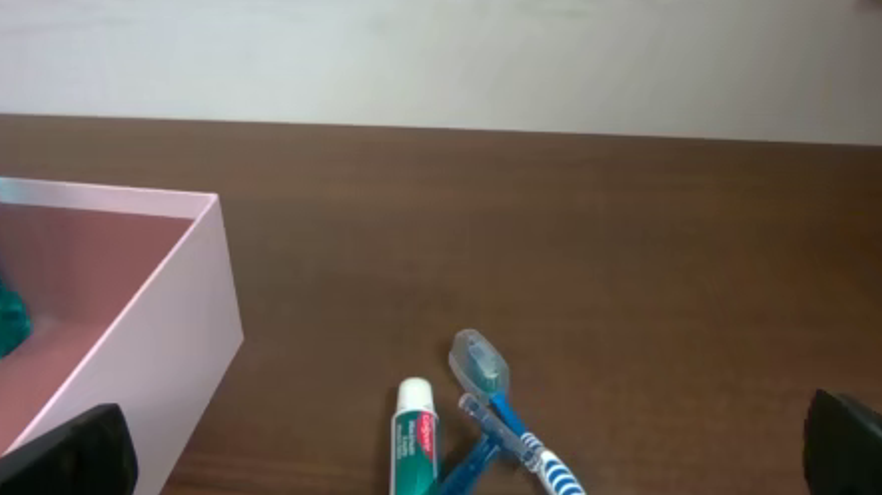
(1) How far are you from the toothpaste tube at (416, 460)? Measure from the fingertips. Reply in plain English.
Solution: Straight-line range from the fingertips to the toothpaste tube at (416, 460): 18.7 cm.
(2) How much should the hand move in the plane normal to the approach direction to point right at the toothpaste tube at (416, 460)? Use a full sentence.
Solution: The gripper should go 1.2 cm to the left and 13.7 cm down.
